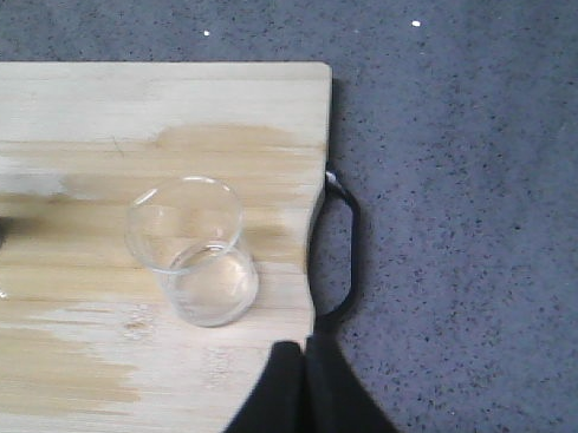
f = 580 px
From the lens, point x=155, y=0 is about 464 mm away.
Of point x=50, y=15 and point x=514, y=368, the lower depth value goes to point x=514, y=368.
The vector from point x=478, y=69 to point x=514, y=368 has a length of 210 mm.
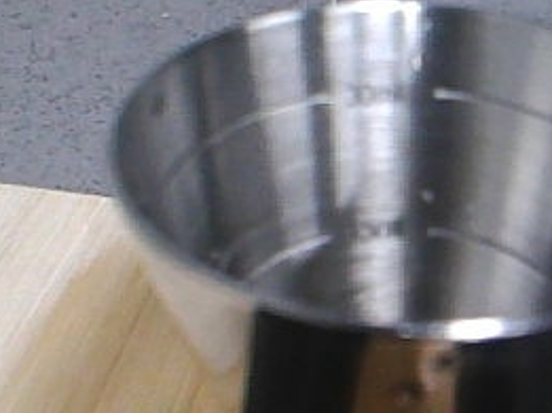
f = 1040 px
From the lens, point x=72, y=121 is about 374 mm away.
Of point x=512, y=382 and point x=489, y=45, the lower depth value goes to point x=512, y=382.
The vector from point x=125, y=147 to point x=489, y=45 has a length of 37 mm.
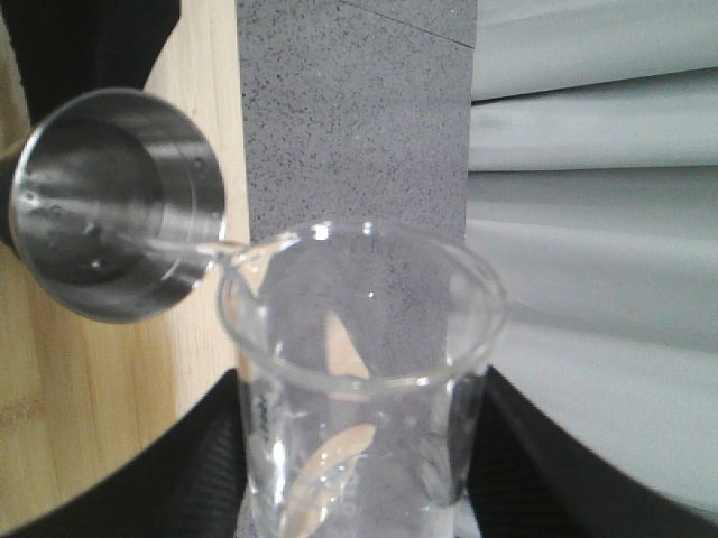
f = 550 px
From the lens, point x=338, y=218 is about 403 mm away.
Of point x=367, y=140 and point x=256, y=233, the lower depth value goes to point x=256, y=233.
The vector from point x=256, y=233 to point x=338, y=218 has a length of 82 mm.
